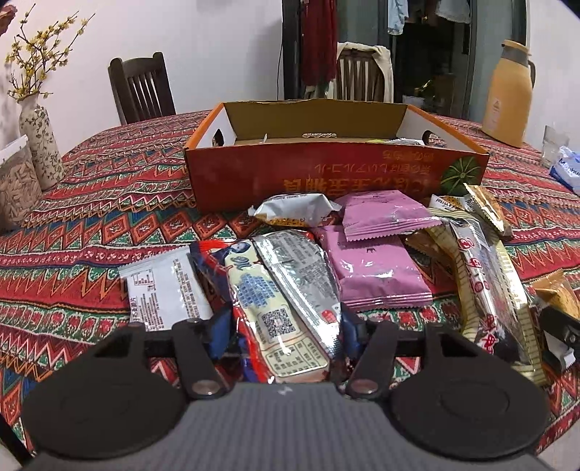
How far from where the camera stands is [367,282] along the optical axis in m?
0.172

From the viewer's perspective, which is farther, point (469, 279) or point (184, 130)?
point (184, 130)

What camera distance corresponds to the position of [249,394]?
57 mm

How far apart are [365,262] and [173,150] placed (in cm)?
38.8

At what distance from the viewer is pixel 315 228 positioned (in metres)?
0.217

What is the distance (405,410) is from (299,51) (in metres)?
1.794

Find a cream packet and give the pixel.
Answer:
(279, 326)

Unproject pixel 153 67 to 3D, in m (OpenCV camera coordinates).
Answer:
(-0.573, -0.750, 0.888)

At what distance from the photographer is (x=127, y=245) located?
0.765 ft

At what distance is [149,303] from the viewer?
0.539 ft

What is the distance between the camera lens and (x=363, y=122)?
16.77 inches

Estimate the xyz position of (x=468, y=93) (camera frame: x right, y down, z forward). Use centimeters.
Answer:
(165.4, -135.2, 177.6)

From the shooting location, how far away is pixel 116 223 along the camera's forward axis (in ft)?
0.839

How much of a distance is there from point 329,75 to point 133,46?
42.22 inches

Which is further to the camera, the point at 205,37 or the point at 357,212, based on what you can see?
the point at 205,37

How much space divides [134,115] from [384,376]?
1.034 metres

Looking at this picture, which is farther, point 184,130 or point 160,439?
point 184,130

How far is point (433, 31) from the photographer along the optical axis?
93.80 inches
